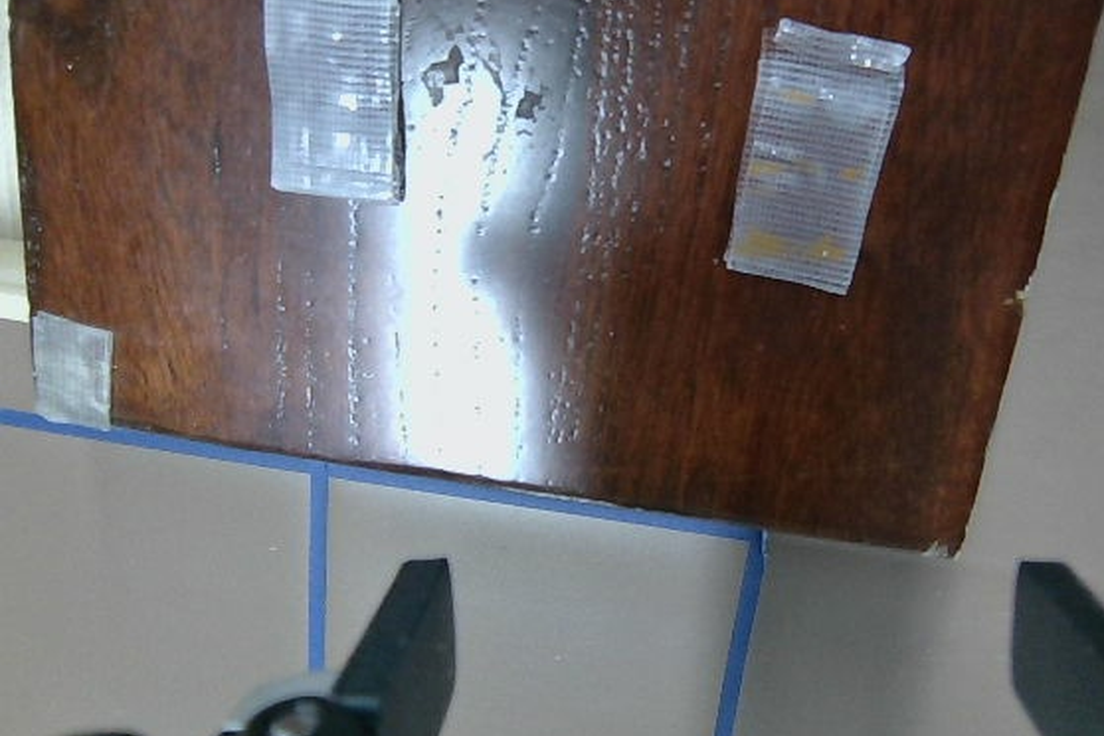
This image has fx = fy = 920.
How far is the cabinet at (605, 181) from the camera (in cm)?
22.7
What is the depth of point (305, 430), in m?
0.247
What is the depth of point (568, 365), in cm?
23.5
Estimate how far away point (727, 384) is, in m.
0.233
